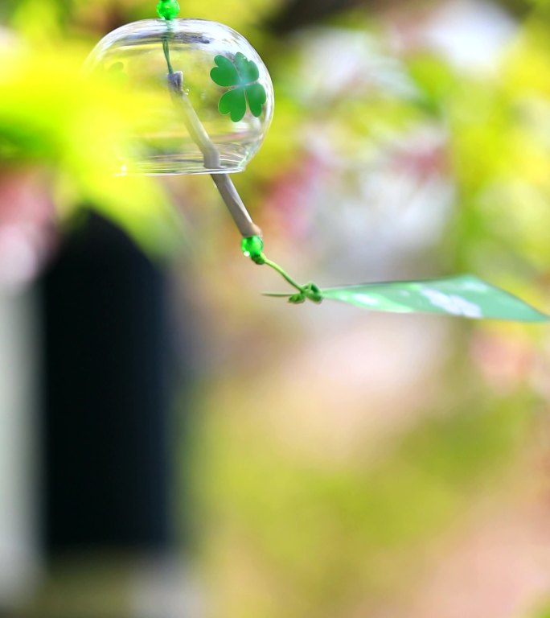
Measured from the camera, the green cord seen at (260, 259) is 0.61 m away.
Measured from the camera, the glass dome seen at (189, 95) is 0.64 m away.
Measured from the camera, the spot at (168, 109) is 0.66 m away.
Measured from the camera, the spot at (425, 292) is 0.62 m away.
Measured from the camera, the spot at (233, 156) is 0.64 m away.
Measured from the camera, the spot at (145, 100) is 0.68 m away.
